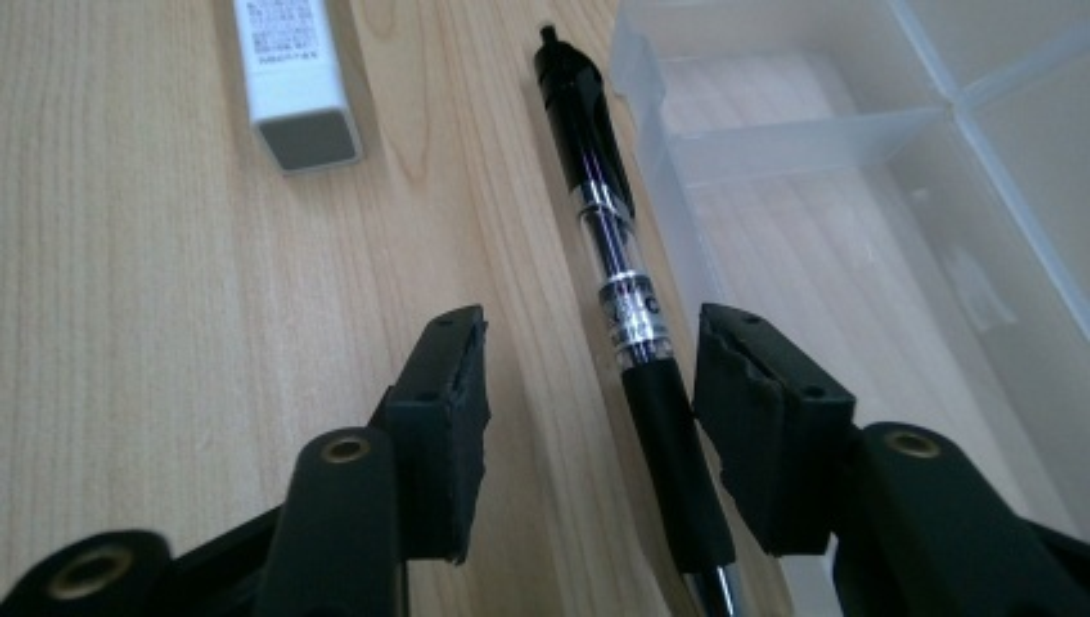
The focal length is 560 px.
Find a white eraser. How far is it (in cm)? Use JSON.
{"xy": [302, 109], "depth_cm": 11.3}
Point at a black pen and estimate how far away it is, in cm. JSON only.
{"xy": [569, 78], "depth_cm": 12.1}
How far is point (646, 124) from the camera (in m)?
0.130
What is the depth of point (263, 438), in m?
0.107
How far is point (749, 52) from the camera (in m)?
0.159
